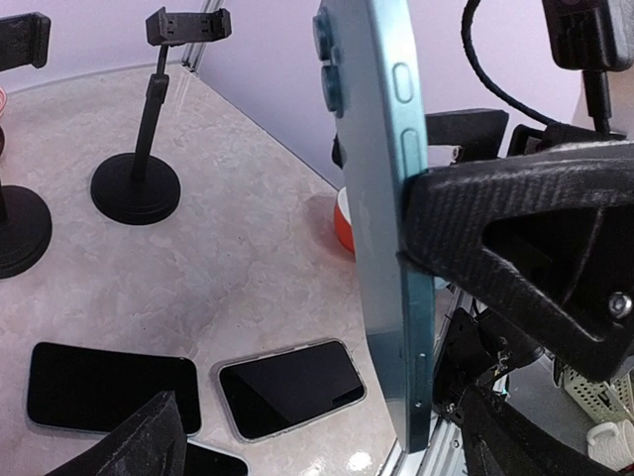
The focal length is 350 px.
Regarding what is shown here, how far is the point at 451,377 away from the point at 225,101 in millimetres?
596

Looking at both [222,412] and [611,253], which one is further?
[222,412]

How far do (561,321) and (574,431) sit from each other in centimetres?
67.5

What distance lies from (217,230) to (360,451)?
29.1cm

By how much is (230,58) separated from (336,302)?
56.6 cm

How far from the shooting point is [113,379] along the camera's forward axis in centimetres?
23.5

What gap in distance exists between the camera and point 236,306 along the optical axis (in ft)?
1.146

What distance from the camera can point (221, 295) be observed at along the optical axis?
350mm

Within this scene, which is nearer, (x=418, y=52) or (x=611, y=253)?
(x=611, y=253)

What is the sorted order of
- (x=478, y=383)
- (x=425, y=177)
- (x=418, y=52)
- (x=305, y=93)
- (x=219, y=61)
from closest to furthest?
(x=425, y=177)
(x=478, y=383)
(x=418, y=52)
(x=305, y=93)
(x=219, y=61)

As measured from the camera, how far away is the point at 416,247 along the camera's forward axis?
6.4cm

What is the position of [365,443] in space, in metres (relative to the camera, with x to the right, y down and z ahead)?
(0.047, 0.206, 0.309)

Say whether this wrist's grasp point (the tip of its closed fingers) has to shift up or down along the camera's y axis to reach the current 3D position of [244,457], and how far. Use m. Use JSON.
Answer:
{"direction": "down", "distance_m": 0.134}

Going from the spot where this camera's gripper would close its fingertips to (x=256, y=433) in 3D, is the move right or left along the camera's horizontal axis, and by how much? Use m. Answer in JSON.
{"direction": "left", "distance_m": 0.054}

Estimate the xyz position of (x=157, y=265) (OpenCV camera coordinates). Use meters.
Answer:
(-0.165, 0.027, 0.334)

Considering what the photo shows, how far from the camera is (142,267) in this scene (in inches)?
12.70

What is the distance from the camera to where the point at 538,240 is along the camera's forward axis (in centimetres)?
7.0

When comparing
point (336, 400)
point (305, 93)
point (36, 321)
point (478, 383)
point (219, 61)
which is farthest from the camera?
point (219, 61)

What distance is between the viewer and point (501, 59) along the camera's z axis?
17.11 inches

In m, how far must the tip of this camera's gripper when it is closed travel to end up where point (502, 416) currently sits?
0.051

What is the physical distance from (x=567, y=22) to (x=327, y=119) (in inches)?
22.21

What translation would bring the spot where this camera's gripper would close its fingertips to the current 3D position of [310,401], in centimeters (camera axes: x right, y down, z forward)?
(-0.8, 10.3, 21.3)

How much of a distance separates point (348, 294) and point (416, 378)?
0.359 meters

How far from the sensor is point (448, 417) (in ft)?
1.203

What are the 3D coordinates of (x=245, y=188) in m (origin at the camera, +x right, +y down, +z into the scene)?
(-0.101, -0.069, 0.477)

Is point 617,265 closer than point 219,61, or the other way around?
point 617,265

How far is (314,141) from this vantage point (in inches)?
25.94
